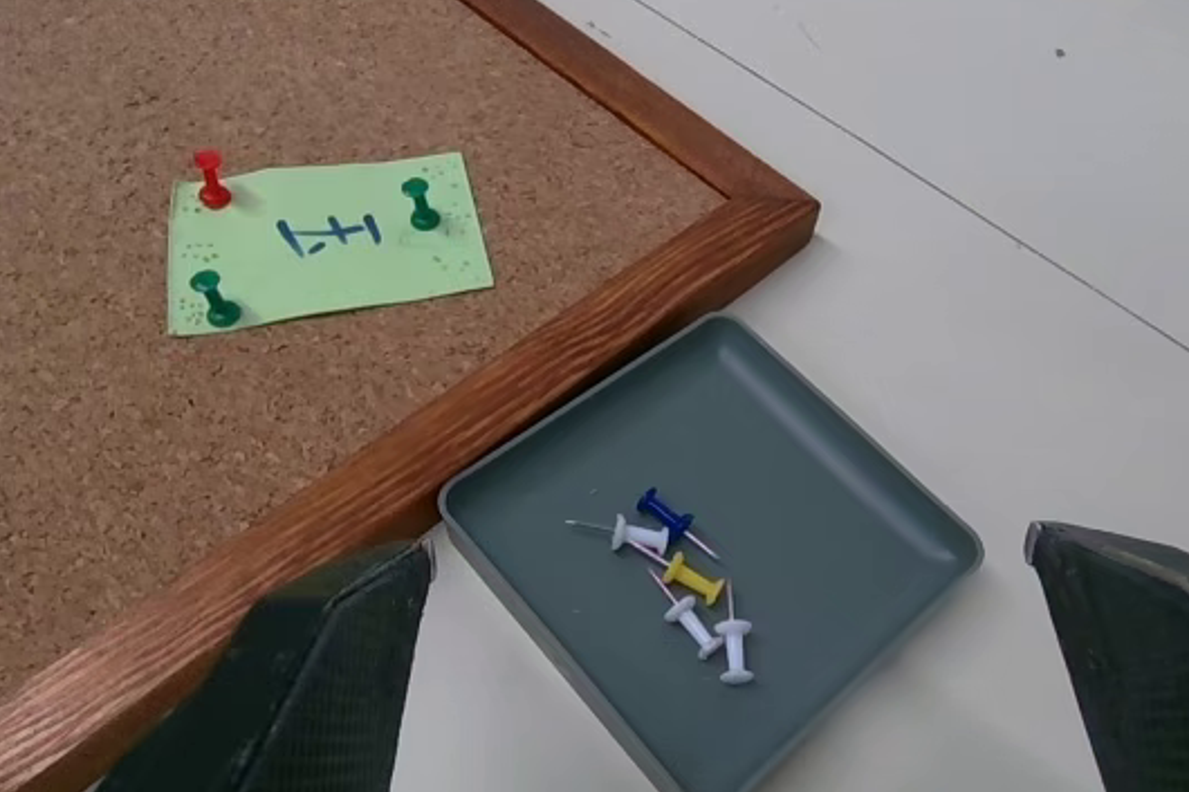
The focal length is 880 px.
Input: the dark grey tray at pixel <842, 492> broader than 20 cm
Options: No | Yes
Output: No
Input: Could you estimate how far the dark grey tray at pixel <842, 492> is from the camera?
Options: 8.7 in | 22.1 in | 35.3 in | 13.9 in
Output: 8.7 in
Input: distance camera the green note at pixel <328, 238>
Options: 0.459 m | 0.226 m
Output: 0.226 m
